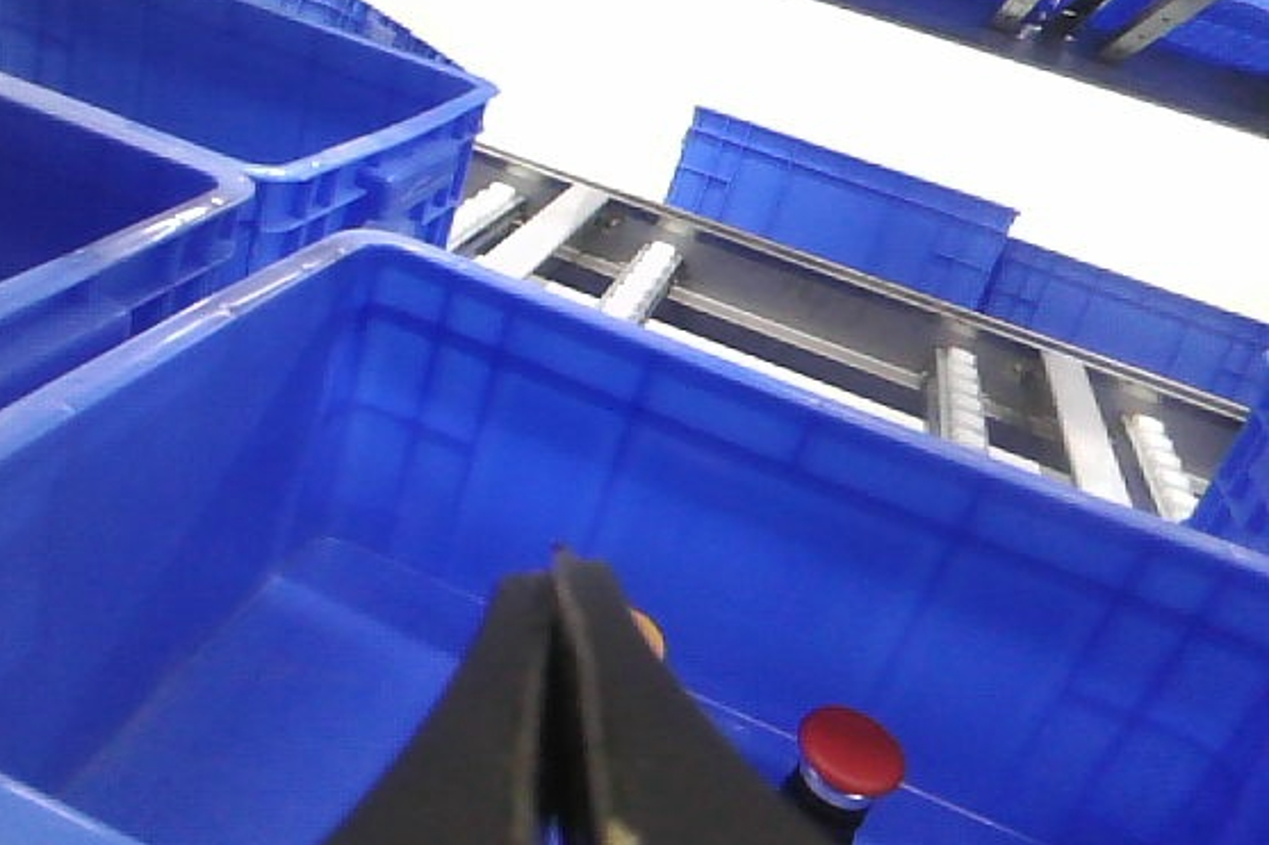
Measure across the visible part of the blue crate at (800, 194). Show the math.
True size ≈ 42.0 cm
Opposite edges: (683, 155), (994, 259)
Size in the image = √((994 − 683)² + (259 − 155)²) = 328 px
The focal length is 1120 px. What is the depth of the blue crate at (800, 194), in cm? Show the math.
Distance = focal length × true size / size in the image = 1120 × 42.0 / 328 = 143.4 cm
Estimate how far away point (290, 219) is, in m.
0.547
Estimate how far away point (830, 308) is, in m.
1.127
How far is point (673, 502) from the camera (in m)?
0.485
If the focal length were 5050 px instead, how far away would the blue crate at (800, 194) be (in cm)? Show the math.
Distance = focal length × true size / size in the image = 5050 × 42.0 / 328 = 646.6 cm
